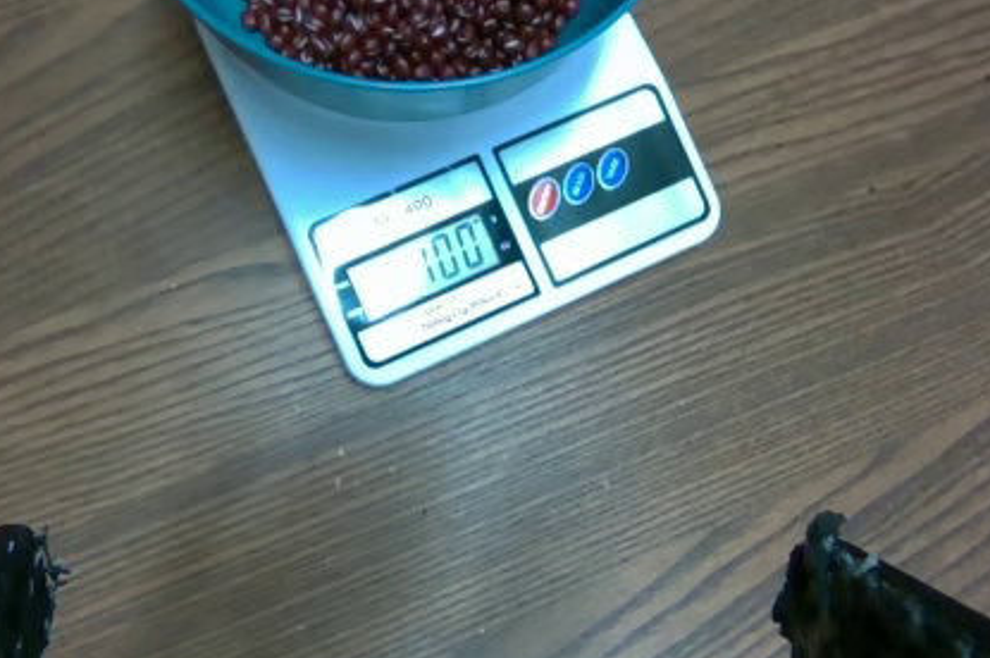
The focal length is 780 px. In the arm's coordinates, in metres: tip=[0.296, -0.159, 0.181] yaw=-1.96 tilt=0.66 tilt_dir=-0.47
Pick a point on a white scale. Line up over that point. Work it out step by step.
White scale: at (466, 220)
Going straight down, the gripper lands at: (391, 498)
Gap right in the picture ≈ 0.024 m
Gap up in the picture ≈ 0.100 m
Picture right, in the arm's axes = (cos(yaw), sin(yaw)) = (cos(-1.96), sin(-1.96)) = (-0.379, -0.925)
Picture up, in the arm's axes = (-sin(yaw), cos(yaw)) = (0.925, -0.379)
Move = gap right · picture right + gap up · picture up = 0.024 · (-0.379, -0.925) + 0.100 · (0.925, -0.379) = (0.083, -0.060) m
Goal = tip + move = (0.296, -0.159) + (0.083, -0.060) = (0.379, -0.219) m
Length of the move = √(0.083² + (-0.060)²) = 0.102 m
Lined up already (within 0.02 m)? 0.102 ≥ 0.02, so no
